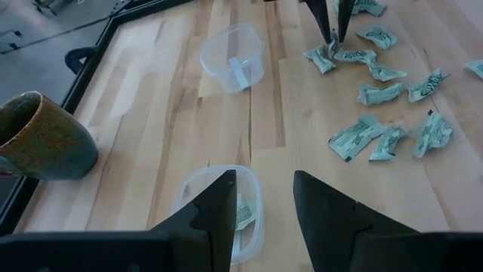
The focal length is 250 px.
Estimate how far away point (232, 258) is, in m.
0.24
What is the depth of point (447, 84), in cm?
27.0
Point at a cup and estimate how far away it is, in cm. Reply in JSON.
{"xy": [47, 146], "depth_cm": 29.6}
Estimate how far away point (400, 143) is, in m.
0.25
